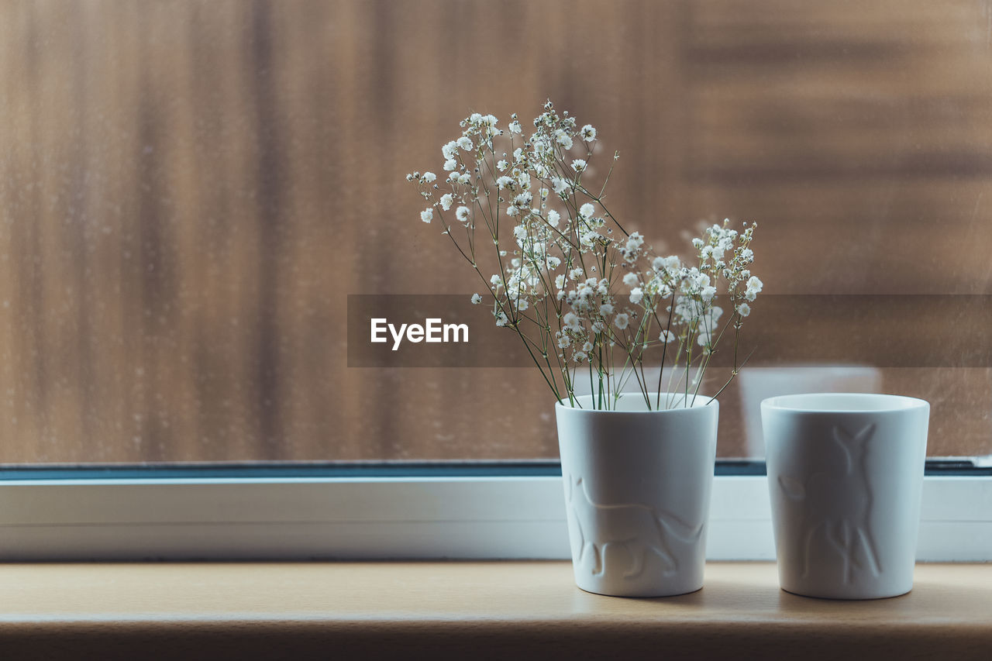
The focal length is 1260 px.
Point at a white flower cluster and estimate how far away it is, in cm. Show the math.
Pixel: (580, 253)
Endpoints: (442, 158), (713, 349)
Span in the image = sqrt((713 - 442)^2 + (349 - 158)^2) = 332 px
Physical span: about 16.1 cm
Distance = focal length * physical span / span in the image = 1260 * 16.1 / 332 = 61.1 cm
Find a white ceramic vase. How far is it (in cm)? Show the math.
Pixel: (638, 494)
Endpoints: (634, 393), (640, 596)
Span in the image = sqrt((640 - 634)^2 + (596 - 393)^2) = 203 px
Physical span: about 9.5 cm
Distance = focal length * physical span / span in the image = 1260 * 9.5 / 203 = 59.0 cm
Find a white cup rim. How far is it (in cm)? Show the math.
Pixel: (842, 402)
Endpoints: (761, 402), (928, 402)
Span in the image = 928 - 761 = 167 px
Physical span: about 8.3 cm
Distance = focal length * physical span / span in the image = 1260 * 8.3 / 167 = 62.6 cm
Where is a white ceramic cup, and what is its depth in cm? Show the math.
Pixel: (844, 490)
Endpoints: (842, 393), (849, 597)
Span in the image = sqrt((849 - 842)^2 + (597 - 393)^2) = 204 px
Physical span: about 9.5 cm
Distance = focal length * physical span / span in the image = 1260 * 9.5 / 204 = 58.7 cm
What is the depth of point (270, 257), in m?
0.677
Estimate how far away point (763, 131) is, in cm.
66.8
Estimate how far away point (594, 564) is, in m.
0.599
